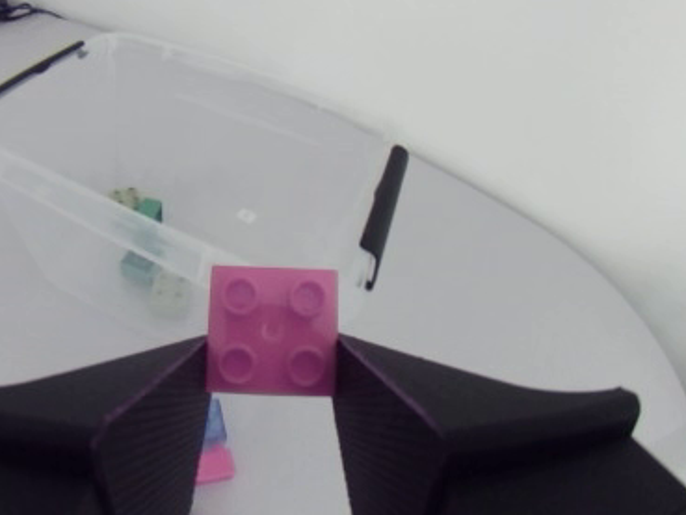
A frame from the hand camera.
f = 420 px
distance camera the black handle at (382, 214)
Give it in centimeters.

about 22.8 cm

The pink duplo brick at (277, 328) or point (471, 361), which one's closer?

the pink duplo brick at (277, 328)

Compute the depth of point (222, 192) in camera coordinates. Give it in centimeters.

about 38.1 cm

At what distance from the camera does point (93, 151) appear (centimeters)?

about 33.7 cm

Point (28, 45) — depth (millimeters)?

about 563 mm

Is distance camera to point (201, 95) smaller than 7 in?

no

